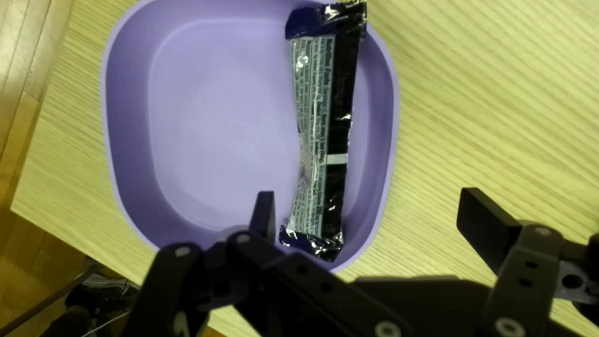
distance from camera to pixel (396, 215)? 9.7 inches.
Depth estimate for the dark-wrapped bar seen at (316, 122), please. 7.8 inches.
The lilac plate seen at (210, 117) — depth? 9.4 inches.
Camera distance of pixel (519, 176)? 8.9 inches.
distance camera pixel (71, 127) 10.2 inches.
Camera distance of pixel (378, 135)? 8.6 inches.
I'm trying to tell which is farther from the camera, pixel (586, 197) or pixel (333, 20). Pixel (586, 197).
